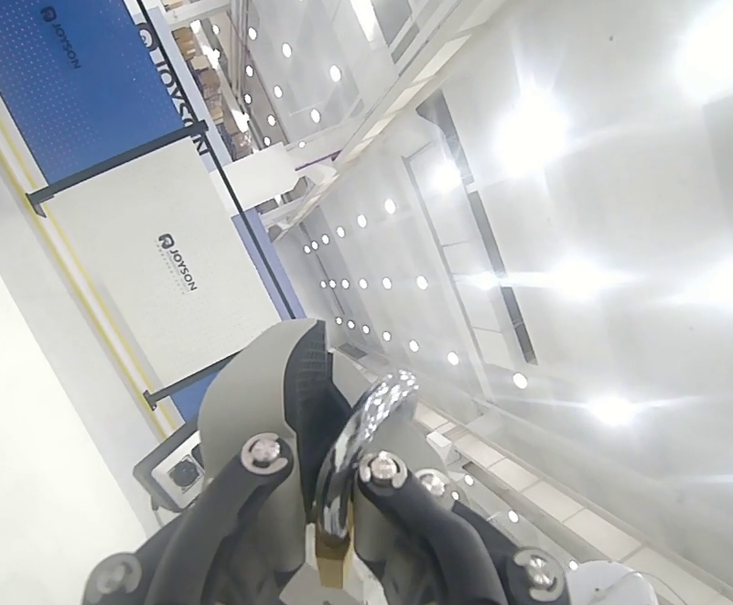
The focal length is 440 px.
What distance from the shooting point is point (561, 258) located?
470.0 cm

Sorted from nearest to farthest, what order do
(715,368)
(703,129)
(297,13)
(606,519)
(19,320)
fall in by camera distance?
1. (19,320)
2. (703,129)
3. (715,368)
4. (606,519)
5. (297,13)

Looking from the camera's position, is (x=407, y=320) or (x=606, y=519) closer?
(x=606, y=519)

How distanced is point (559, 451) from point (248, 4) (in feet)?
26.397

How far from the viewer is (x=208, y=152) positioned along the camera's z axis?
118.52 inches

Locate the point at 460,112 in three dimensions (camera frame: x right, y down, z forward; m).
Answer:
(1.018, -2.052, 5.058)

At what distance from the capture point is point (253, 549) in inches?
3.15

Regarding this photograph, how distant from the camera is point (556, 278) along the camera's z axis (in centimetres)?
483.2

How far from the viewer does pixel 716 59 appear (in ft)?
10.040

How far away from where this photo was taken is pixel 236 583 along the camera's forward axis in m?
0.074

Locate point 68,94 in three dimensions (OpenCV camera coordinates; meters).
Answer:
(-1.893, -1.326, 2.761)

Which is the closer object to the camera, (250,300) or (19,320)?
(19,320)

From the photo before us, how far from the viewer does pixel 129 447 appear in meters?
2.365

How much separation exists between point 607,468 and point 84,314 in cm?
571.3

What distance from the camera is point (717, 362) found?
3763 mm

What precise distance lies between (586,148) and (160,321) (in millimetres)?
3782

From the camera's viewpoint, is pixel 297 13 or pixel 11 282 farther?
pixel 297 13

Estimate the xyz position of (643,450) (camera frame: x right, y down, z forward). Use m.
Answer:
(3.044, 1.612, 4.700)

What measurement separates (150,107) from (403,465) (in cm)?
338.4

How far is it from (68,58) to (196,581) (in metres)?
3.656

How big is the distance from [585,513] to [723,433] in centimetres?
222.2

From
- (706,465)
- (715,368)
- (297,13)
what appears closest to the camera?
(715,368)

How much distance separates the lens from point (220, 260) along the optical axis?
290.9 cm
